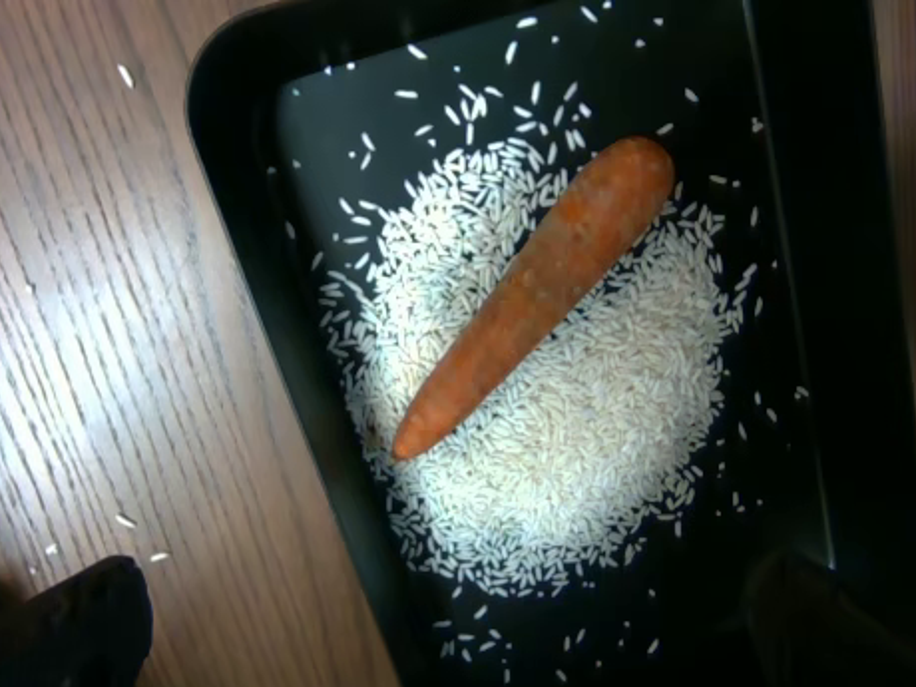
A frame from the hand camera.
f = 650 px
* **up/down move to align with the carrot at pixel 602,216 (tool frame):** 0.026 m up
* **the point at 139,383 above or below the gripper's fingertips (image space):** above
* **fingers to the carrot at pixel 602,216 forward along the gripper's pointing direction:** 0.122 m
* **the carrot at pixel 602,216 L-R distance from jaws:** 0.048 m to the right
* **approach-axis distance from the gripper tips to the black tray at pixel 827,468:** 0.138 m
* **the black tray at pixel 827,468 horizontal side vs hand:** right
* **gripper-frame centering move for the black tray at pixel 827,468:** 0.151 m to the right, 0.078 m down
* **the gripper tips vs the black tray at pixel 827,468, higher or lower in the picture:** lower
